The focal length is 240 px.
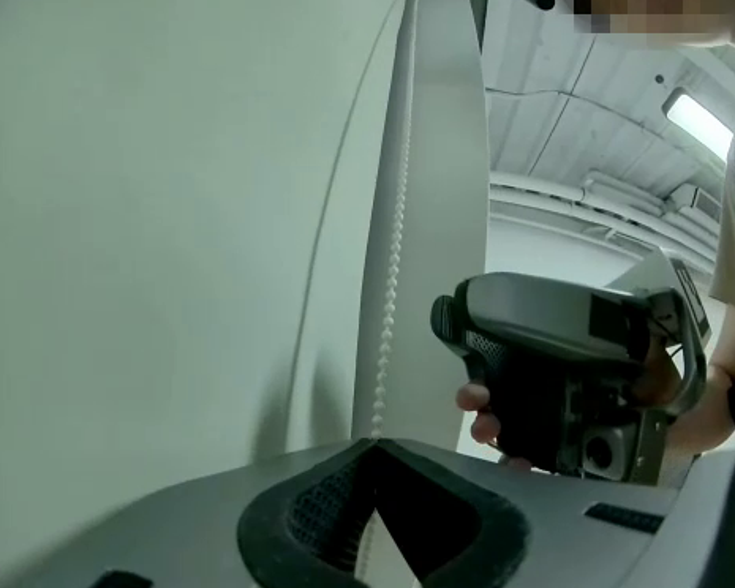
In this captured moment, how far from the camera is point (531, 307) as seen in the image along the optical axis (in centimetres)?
7.8

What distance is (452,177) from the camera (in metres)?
0.263

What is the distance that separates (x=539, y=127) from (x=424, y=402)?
80.27 inches

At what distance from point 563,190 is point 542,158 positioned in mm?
385

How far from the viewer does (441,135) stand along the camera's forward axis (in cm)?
28.4

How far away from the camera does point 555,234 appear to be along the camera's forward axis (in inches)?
70.37

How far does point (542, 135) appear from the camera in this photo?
1.347 m

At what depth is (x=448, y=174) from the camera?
26.5cm

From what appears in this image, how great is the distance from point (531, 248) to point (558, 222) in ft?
1.209

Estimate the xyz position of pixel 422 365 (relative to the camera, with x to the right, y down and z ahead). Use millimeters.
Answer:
(51, 66, 210)

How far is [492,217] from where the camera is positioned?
73.46 inches

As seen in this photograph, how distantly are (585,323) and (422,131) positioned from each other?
0.316 metres

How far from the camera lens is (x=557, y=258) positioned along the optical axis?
173.1 centimetres

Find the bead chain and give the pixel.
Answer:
(397, 234)

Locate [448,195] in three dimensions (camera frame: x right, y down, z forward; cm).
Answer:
(9.0, -11.3, 25.7)
